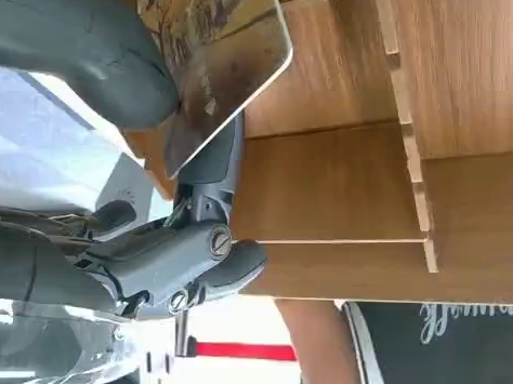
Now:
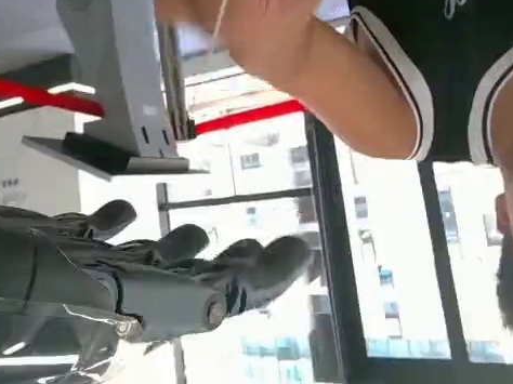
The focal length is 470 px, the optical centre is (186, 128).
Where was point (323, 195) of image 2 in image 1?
out of view
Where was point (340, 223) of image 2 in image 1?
out of view
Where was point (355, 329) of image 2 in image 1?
out of view
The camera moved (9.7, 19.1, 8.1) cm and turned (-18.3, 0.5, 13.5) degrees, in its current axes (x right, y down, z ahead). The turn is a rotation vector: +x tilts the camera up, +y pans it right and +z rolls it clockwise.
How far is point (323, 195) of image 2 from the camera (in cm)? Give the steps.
In image 1: out of view, so can't triangulate
Depth ≈ 332.8 cm
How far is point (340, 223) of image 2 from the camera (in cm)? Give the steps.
In image 1: out of view, so can't triangulate
Depth ≈ 327.4 cm
